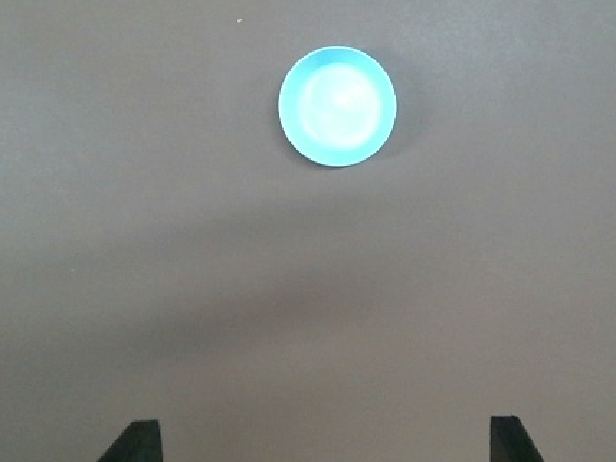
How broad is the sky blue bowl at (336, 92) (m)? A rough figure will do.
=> 0.12 metres wide.
